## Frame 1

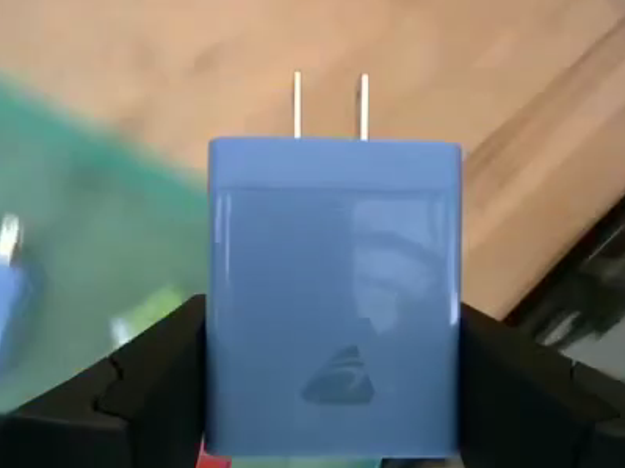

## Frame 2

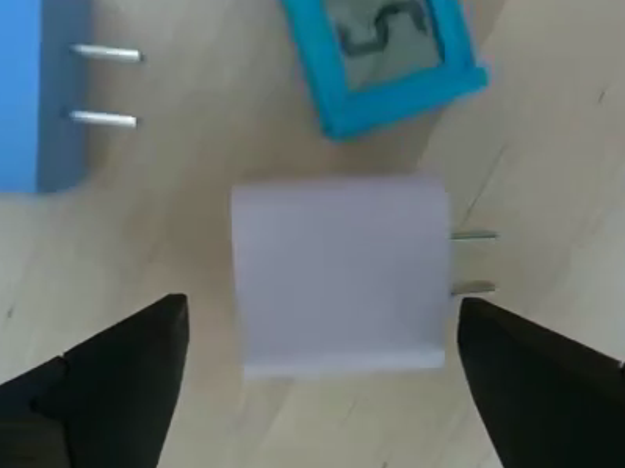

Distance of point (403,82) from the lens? 4.3 in
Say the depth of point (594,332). 5.6 in
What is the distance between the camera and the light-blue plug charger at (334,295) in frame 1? 3.3 in
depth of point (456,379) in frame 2 5.4 in
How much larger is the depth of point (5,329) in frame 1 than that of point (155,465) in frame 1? 6.5 in
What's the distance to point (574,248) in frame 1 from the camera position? 14.4 in
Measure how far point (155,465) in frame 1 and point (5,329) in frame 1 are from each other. 8.2 in
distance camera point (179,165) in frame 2 4.7 in
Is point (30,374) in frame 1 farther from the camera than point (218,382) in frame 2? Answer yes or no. yes
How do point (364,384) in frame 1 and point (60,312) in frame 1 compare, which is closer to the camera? point (364,384) in frame 1
